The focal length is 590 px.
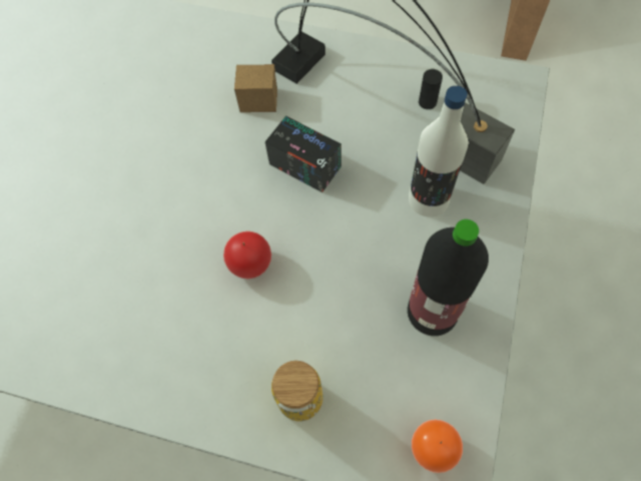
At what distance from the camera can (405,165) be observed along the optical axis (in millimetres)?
1145

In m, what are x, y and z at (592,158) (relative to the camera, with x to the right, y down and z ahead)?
(0.939, -0.282, 2.042)

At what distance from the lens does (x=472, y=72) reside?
48.80 inches

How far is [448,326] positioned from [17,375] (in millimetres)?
720

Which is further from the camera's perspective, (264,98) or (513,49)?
(513,49)

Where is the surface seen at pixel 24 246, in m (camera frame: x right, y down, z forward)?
(-0.549, 0.010, 1.097)

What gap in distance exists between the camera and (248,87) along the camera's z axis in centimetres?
114.8

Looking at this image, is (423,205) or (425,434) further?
(423,205)

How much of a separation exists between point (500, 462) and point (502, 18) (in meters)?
1.66

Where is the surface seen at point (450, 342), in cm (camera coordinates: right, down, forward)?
(21.7, 17.0, 99.1)

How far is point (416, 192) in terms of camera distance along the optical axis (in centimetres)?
104.9

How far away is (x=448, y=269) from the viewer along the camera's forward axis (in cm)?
77.6

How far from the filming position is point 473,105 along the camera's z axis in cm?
99.1

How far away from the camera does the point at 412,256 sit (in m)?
1.06

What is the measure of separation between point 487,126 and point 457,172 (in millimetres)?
136

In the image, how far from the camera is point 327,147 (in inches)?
42.36

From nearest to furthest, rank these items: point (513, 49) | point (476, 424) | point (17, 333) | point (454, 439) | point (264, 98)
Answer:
point (454, 439) < point (476, 424) < point (17, 333) < point (264, 98) < point (513, 49)

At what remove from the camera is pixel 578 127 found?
2100 millimetres

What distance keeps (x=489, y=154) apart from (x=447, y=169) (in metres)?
0.13

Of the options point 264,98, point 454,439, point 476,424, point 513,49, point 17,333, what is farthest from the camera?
point 513,49

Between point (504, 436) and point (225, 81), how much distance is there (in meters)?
1.21

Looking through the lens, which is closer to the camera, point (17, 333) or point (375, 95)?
point (17, 333)

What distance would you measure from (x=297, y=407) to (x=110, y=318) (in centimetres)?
39.4
